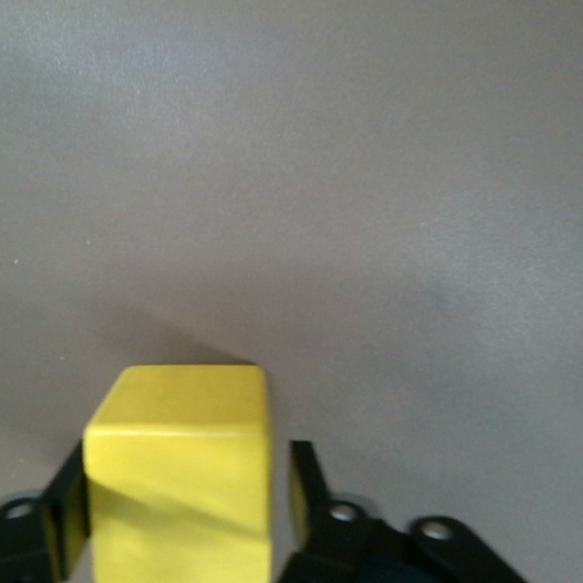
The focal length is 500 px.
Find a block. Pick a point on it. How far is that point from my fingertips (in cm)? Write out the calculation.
Where the fingertips would meet: at (200, 466), depth ~ 16.4 cm
Block: at (176, 438), depth ~ 12.7 cm
Ahead = object depth - fingertip depth = 12.7 - 16.4 = -3.7 cm
Right of the fingertips ~ -0.4 cm
Down from the fingertips ~ -2.1 cm
Total distance = sqrt(ahead**2 + right**2 + down**2) = sqrt((-3.7)**2 + (-0.4)**2 + (-2.1)**2) = 4.3 cm
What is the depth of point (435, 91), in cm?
15.5
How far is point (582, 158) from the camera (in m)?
0.16
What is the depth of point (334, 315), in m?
0.17
